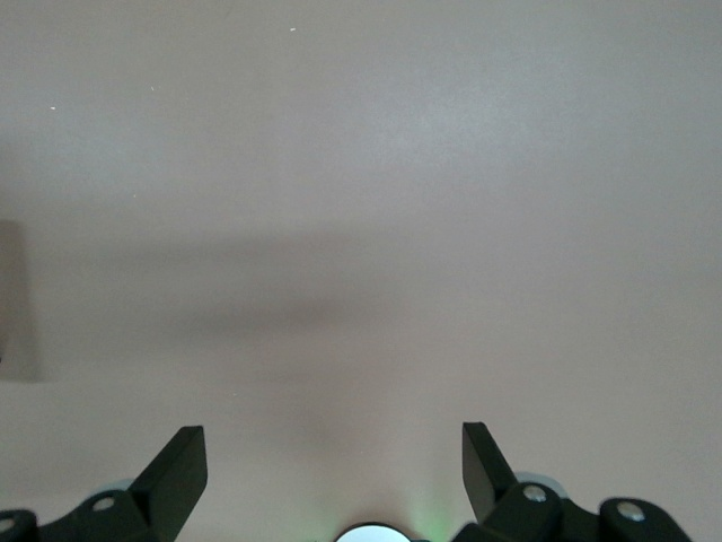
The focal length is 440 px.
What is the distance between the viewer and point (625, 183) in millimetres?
569

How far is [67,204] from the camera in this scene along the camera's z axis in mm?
606

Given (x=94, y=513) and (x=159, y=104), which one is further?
(x=159, y=104)

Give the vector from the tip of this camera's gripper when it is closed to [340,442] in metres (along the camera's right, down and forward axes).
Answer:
(-0.026, 0.201, 0.509)

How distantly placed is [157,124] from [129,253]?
0.606 feet

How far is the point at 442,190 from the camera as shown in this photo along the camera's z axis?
581mm

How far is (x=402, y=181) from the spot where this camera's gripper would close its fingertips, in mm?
459

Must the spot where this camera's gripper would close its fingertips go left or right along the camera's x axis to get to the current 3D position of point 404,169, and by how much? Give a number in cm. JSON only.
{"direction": "right", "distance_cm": 6.4}

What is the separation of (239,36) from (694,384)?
0.790m

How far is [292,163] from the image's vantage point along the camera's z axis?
58.1 centimetres

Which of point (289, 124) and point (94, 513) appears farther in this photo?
point (289, 124)

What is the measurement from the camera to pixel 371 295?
2.027ft

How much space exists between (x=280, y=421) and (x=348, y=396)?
0.372 ft

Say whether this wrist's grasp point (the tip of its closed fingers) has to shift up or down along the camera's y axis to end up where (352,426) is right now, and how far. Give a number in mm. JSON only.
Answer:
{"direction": "down", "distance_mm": 174}

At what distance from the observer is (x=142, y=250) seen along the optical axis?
61.7cm

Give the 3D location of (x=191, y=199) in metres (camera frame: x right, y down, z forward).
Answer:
(-0.237, -0.101, 0.598)

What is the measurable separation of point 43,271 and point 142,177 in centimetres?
21.2

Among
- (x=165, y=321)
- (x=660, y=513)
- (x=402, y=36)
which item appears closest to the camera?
(x=660, y=513)

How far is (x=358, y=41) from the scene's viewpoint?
0.545 m

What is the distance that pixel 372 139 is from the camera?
0.570m

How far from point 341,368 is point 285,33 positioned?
1.503ft

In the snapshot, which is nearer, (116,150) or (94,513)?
(94,513)

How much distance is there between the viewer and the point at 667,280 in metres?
0.595

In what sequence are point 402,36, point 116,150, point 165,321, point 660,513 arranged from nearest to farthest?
point 660,513, point 402,36, point 116,150, point 165,321

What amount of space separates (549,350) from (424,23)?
47.1cm

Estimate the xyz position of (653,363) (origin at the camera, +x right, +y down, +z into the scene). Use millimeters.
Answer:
(417, 130, 622)

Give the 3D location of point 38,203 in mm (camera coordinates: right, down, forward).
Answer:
(-457, -97, 608)
